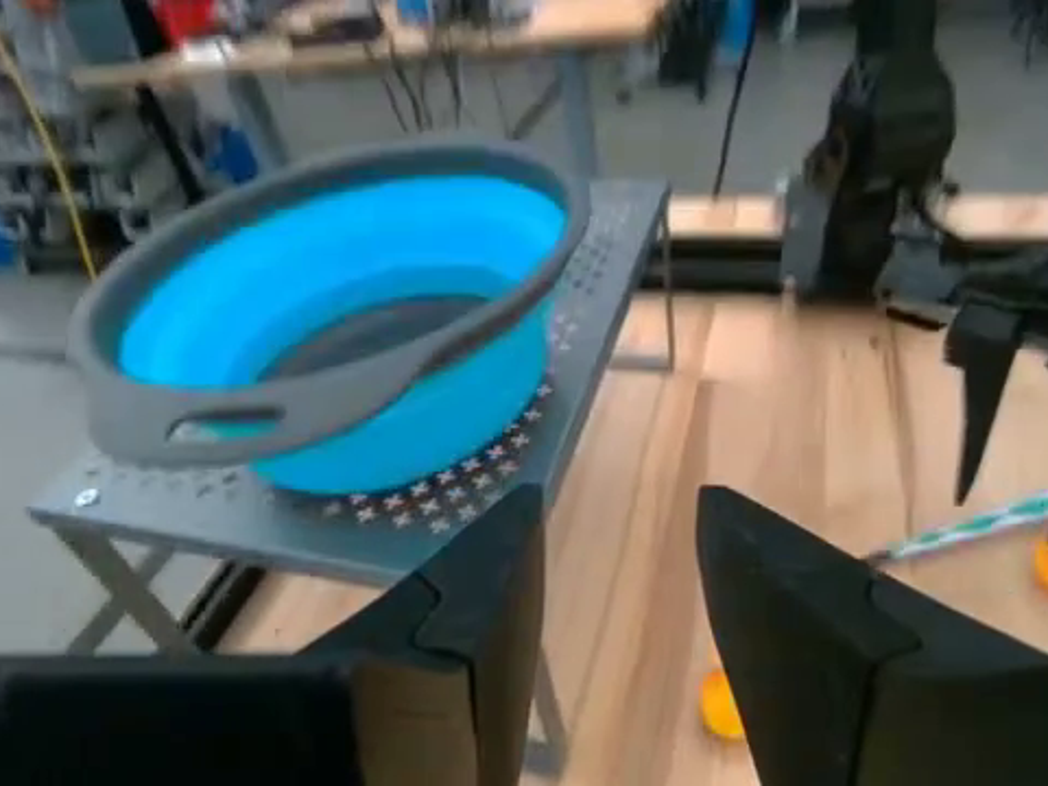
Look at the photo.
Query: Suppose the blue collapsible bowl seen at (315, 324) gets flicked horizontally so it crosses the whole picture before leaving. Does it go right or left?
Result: right
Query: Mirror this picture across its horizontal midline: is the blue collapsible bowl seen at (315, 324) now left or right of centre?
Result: left
